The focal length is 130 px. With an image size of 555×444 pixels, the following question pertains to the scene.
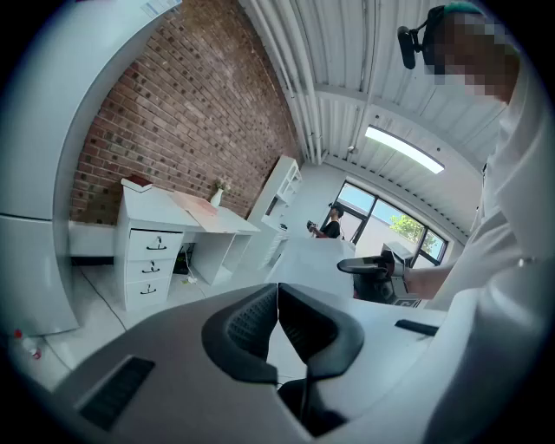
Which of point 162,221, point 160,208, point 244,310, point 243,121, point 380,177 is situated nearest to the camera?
point 244,310

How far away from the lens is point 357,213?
3328mm

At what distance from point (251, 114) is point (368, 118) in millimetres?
1862

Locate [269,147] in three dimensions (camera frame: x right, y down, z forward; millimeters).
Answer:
(-155, -1202, 1962)

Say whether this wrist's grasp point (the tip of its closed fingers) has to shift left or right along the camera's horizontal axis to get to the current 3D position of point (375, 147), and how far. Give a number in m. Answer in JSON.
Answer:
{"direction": "right", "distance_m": 1.953}

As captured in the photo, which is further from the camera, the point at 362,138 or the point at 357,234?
the point at 357,234

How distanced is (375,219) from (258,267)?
333.7 centimetres

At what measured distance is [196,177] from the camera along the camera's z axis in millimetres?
1188

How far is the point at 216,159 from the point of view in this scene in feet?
4.199

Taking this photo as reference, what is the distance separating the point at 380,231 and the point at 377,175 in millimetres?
1561

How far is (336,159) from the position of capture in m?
3.223

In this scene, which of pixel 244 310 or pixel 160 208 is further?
pixel 160 208

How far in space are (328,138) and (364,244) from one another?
9.687 feet

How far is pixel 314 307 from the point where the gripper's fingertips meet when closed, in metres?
0.042

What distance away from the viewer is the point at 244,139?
145.0cm

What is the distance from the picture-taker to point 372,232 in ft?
10.529

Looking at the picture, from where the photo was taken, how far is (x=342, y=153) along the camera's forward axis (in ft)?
9.781

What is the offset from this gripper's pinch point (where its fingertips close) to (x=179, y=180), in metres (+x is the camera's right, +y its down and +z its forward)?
(-0.956, -0.440, 0.928)

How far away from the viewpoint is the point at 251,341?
0.229 feet

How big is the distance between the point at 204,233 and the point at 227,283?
0.689 metres

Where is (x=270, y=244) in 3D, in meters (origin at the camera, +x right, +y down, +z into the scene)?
(-0.131, 0.400, 2.173)

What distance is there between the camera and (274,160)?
2274mm

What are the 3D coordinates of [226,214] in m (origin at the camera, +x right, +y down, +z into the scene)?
(-0.582, -0.075, 1.402)

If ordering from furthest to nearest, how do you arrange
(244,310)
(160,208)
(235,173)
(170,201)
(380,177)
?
1. (380,177)
2. (235,173)
3. (170,201)
4. (160,208)
5. (244,310)

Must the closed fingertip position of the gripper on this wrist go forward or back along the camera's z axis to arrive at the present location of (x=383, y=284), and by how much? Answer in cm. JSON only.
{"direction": "forward", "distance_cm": 10.4}

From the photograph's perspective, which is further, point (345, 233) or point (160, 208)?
point (345, 233)

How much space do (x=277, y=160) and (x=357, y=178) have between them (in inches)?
88.67
